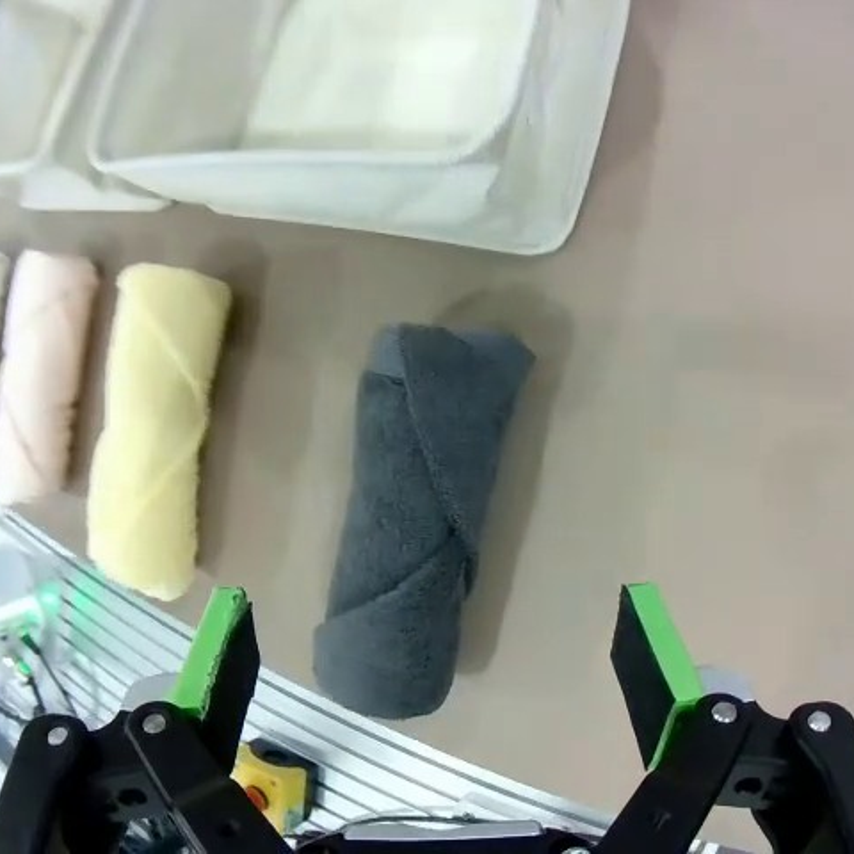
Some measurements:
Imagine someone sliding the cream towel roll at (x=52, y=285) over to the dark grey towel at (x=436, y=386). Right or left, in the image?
Right.

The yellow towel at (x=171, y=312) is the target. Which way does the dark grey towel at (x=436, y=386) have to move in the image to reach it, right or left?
Left.

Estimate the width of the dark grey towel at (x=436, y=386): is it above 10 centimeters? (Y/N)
N.

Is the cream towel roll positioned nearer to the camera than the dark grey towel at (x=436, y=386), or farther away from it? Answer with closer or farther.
Farther.

